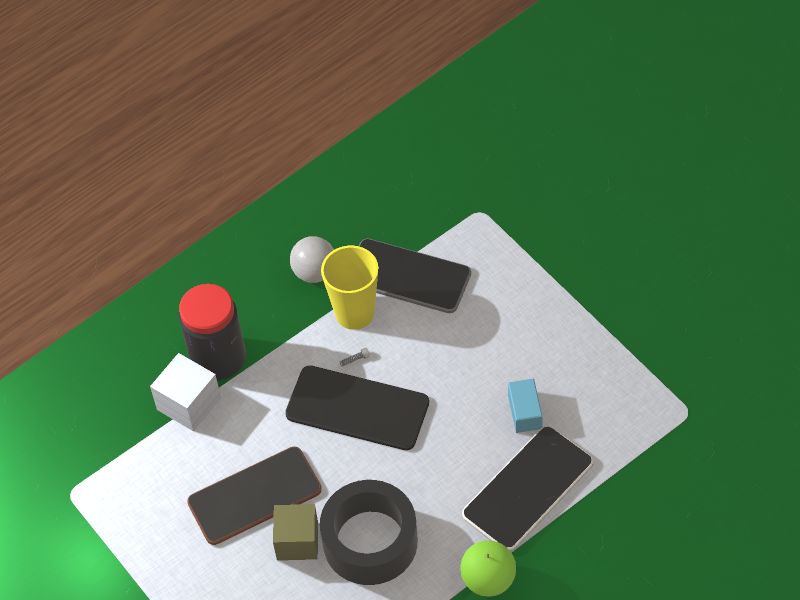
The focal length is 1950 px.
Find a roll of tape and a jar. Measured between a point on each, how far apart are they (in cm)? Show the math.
Roll of tape: pixel (363, 502), depth ≈ 222.0 cm
Jar: pixel (212, 330), depth ≈ 225.3 cm
Offset across the image ≈ 26.2 cm
Depth offset = 225.3 − 222.0 = 3.3 cm
Distance = √(offset across the image² + depth offset²) = √(26.2² + 3.3²) = 26.4 cm
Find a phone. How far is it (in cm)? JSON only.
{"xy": [418, 276], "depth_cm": 240.6}
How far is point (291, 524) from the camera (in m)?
2.184
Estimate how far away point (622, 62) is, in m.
2.590
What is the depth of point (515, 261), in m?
2.421
